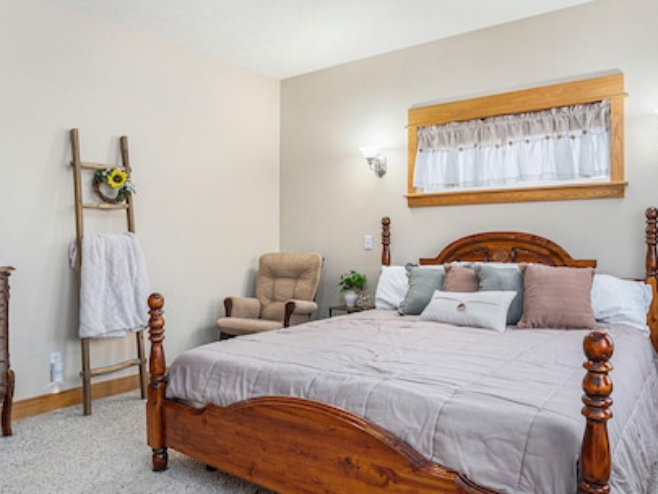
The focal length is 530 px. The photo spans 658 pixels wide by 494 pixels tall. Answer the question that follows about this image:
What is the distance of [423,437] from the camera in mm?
1802

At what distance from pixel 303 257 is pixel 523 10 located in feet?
8.74

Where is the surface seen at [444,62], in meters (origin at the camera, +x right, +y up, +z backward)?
(0.96, 1.53, -4.33)

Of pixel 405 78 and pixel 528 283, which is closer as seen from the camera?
pixel 528 283

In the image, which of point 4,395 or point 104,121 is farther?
point 104,121

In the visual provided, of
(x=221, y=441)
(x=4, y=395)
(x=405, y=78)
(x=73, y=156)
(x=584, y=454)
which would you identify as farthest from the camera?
(x=405, y=78)

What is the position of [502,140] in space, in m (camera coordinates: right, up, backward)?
(1.35, 0.83, -4.04)

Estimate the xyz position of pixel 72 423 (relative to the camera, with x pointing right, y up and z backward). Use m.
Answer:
(-1.64, -1.13, -3.51)

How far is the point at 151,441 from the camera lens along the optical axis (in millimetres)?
2736

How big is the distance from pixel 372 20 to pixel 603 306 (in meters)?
2.61

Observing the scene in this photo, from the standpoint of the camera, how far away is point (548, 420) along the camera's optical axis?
1591 millimetres

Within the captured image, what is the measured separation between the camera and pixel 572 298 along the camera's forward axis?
3.10m

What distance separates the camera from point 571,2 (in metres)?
3.60

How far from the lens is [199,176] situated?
472 cm

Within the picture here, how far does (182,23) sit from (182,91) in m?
0.65

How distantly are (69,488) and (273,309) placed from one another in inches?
93.2

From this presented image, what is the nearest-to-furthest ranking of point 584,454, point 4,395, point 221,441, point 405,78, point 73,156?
point 584,454 → point 221,441 → point 4,395 → point 73,156 → point 405,78

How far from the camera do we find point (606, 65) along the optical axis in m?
3.57

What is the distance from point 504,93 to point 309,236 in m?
2.25

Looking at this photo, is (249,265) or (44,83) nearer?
(44,83)

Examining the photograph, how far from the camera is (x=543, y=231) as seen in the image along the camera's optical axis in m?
3.84

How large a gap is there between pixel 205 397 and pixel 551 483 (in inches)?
62.1

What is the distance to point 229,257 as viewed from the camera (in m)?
4.99
